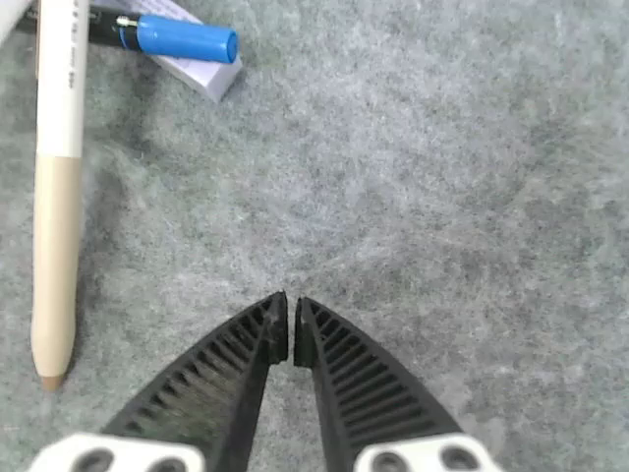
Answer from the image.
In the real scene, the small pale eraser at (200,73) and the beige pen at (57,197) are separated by 0.055 m, point to point.
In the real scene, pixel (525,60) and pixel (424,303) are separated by 0.091 m, point to point.
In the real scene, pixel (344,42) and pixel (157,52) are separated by 0.061 m, point to point.
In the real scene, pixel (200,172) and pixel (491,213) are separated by 0.098 m, point to point.
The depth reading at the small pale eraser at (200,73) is 0.138 m.
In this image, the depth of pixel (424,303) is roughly 0.144 m.
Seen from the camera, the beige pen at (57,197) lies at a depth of 0.124 m.
